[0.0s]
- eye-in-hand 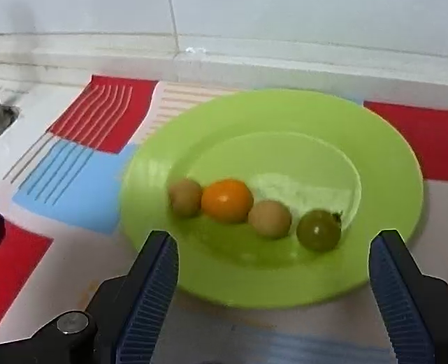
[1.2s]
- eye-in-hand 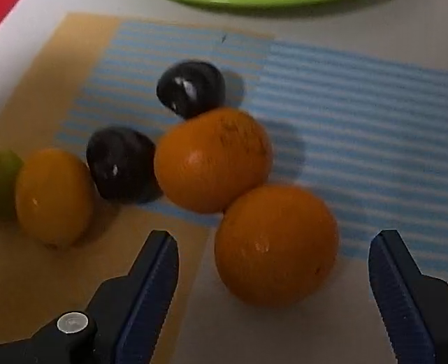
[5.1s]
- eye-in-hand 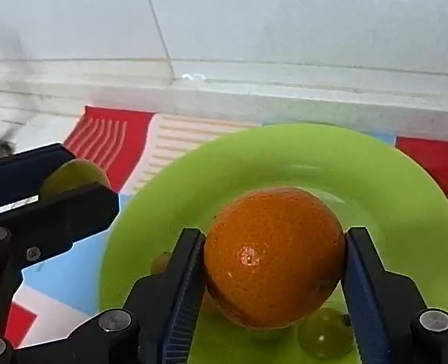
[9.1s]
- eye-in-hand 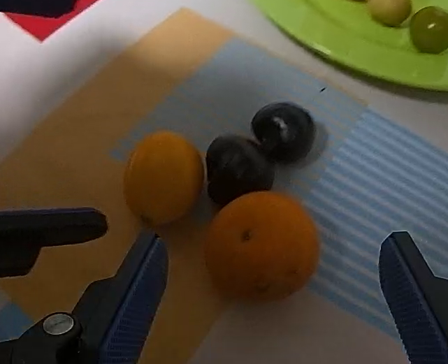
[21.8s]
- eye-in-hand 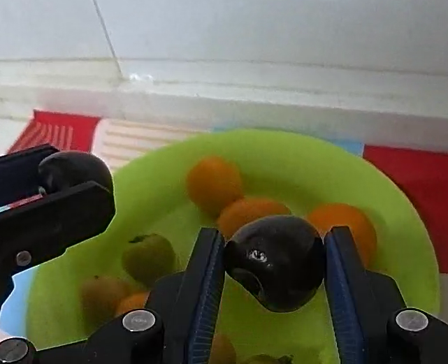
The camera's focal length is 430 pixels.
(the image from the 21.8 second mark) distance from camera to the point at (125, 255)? 22.7 centimetres
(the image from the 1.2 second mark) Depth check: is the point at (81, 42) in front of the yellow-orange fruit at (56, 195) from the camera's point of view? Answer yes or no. No
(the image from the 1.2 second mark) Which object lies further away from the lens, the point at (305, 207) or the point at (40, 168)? The point at (40, 168)
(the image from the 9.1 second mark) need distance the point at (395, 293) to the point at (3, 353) 9.4 centimetres
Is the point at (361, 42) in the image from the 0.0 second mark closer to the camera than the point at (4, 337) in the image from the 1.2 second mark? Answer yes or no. No
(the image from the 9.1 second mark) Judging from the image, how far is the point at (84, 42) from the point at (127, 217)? 11.3 centimetres
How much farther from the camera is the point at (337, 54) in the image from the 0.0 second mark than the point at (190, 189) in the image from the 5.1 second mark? 5.5 centimetres
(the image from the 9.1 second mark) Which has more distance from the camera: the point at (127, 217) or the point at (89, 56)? The point at (89, 56)
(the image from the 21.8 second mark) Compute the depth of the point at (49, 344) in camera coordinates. 20.6 centimetres
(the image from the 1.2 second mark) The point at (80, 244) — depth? 16.5 centimetres
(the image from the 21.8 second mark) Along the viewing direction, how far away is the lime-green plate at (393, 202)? 21.7 centimetres
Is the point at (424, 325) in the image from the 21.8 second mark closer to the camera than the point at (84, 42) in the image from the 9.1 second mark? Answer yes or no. Yes
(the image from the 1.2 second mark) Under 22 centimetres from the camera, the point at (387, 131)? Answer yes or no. Yes
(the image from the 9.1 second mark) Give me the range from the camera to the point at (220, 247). 14.6 centimetres
